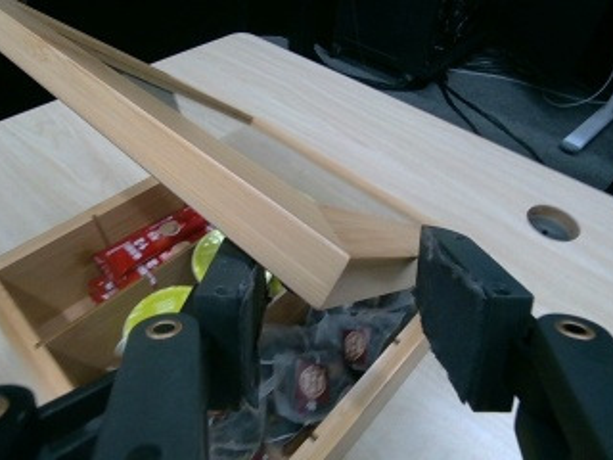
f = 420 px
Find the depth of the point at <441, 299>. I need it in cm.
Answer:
8.2
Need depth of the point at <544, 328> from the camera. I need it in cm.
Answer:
6.6
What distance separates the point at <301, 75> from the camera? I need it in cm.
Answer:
59.0
